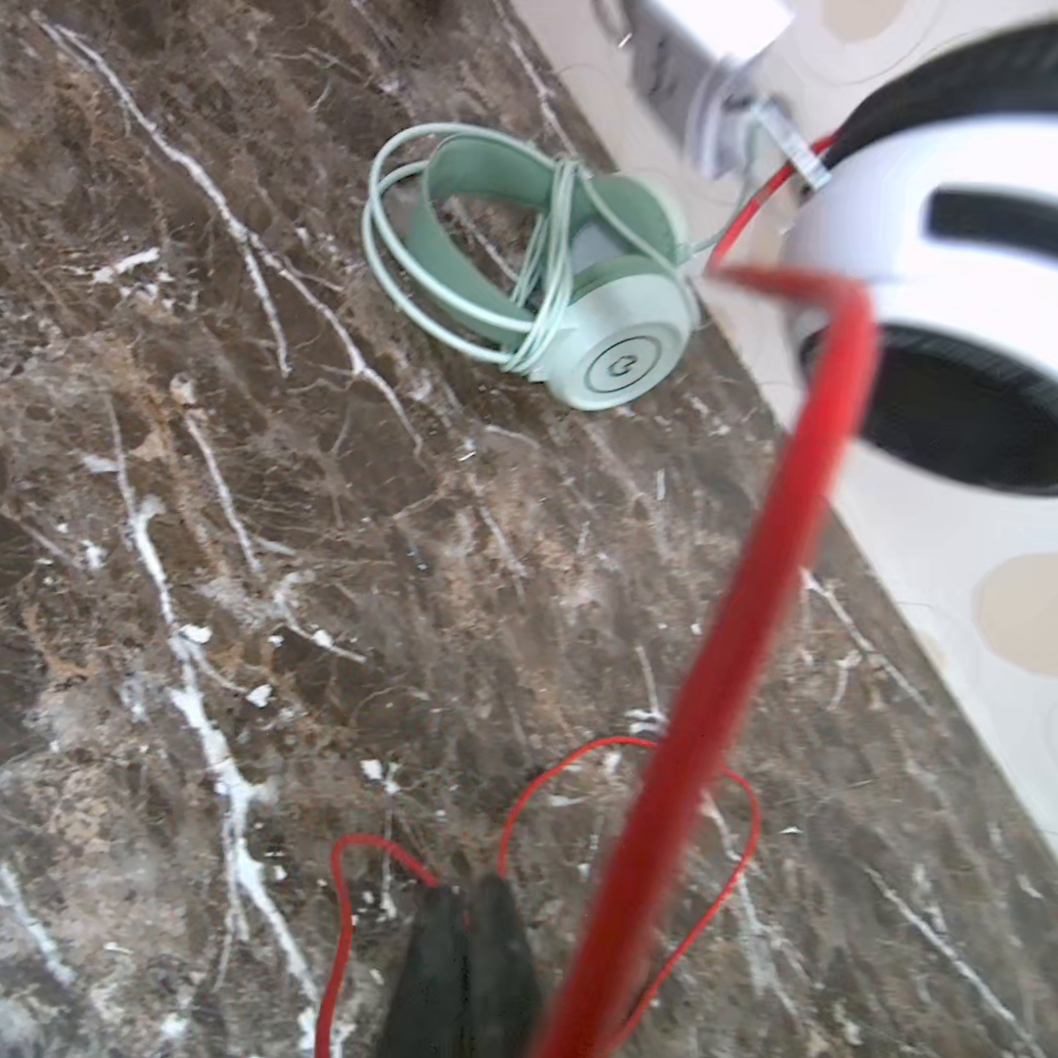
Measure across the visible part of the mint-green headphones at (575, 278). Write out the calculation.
True size ~ 23.6 cm
Edge pixels: (370, 177), (690, 334)
Size in the image = sqrt((690 - 370)**2 + (334 - 177)**2) = 356 px
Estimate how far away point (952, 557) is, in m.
0.556
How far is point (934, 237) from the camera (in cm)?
12.3
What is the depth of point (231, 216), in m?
0.386
